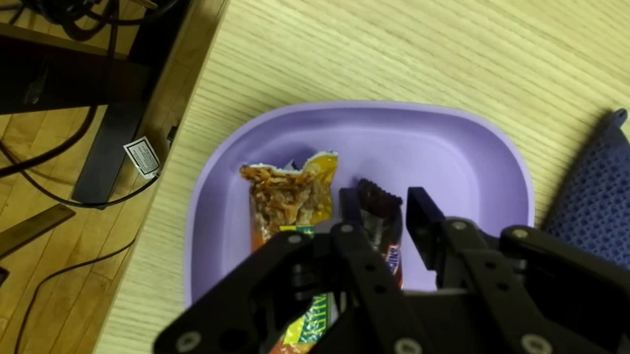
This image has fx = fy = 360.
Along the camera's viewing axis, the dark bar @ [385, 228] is 181 mm out.
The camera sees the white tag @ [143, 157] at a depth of 820 mm.
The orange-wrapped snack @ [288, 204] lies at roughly 174 mm from the camera.
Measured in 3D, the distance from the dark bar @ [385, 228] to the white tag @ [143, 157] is 773 mm.
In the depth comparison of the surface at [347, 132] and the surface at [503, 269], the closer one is the surface at [503, 269].
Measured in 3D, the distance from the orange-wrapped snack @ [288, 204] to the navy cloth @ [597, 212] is 180 mm.
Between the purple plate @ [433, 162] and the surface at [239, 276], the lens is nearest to the surface at [239, 276].
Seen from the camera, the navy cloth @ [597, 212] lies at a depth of 210 mm.
